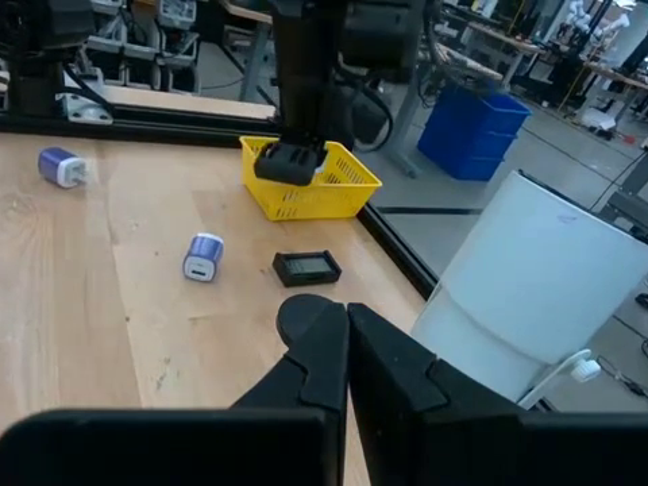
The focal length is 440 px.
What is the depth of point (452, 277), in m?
0.31
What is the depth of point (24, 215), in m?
0.40
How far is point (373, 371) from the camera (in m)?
0.08
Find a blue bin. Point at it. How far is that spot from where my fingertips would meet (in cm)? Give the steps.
Where the fingertips would meet: pixel (343, 319), depth ≈ 10.9 cm
Blue bin: pixel (475, 122), depth ≈ 280.9 cm
Forward = object depth - fingertip depth = 280.9 - 10.9 = 270.0 cm
Right of the fingertips ≈ 111.3 cm
Down from the fingertips ≈ -80.4 cm
Distance = √(forward² + right² + down²) = √(270.0² + 111.3² + (-80.4)²) = 302.9 cm
